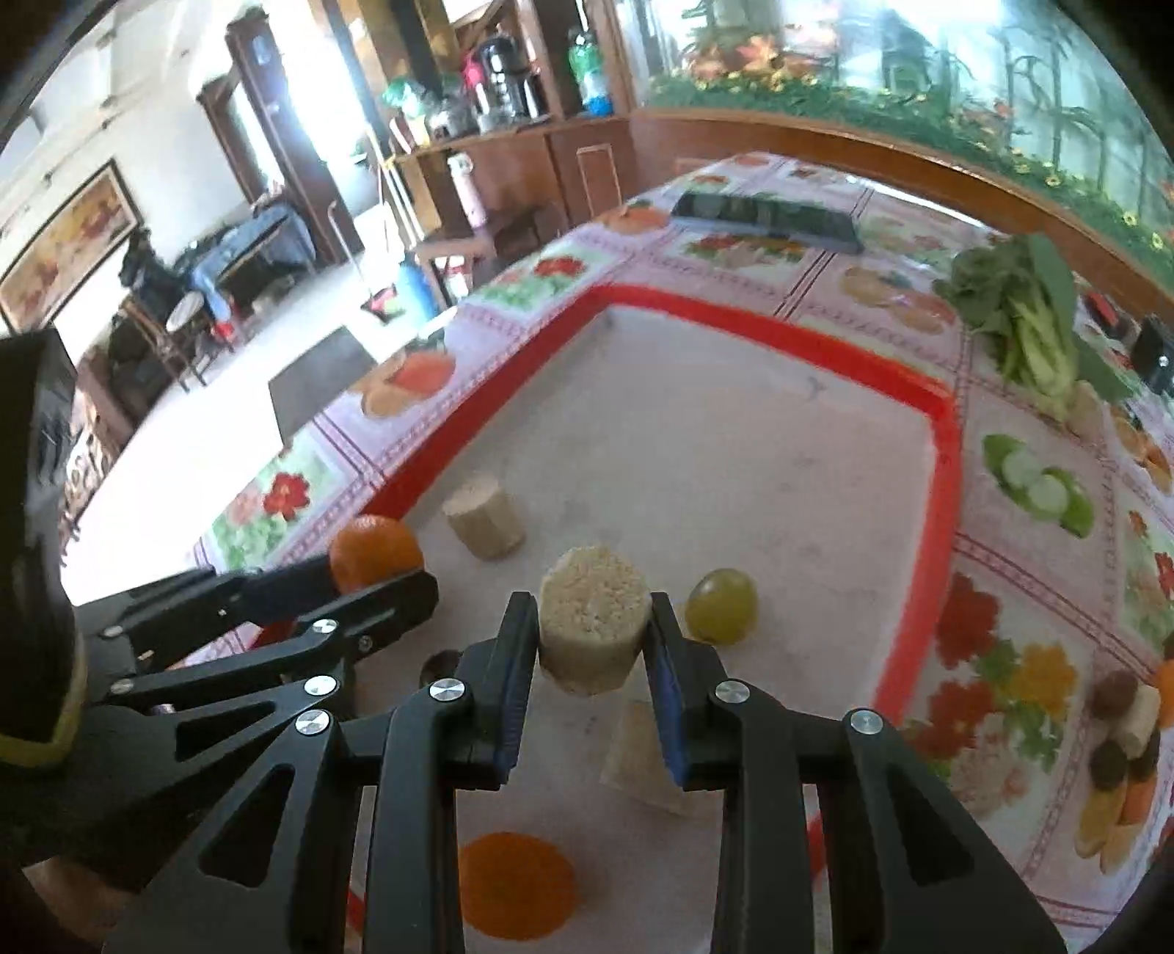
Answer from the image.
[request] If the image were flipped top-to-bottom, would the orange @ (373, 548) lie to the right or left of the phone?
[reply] Left
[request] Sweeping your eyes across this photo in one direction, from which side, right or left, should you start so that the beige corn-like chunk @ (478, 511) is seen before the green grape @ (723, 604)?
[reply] Left
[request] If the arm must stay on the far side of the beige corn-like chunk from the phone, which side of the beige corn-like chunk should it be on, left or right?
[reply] Left
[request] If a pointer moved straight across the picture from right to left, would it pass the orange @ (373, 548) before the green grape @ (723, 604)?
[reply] No
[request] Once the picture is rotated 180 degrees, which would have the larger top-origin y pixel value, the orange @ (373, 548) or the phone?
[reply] The phone
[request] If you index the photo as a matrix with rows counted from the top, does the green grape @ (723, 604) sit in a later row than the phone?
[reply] Yes
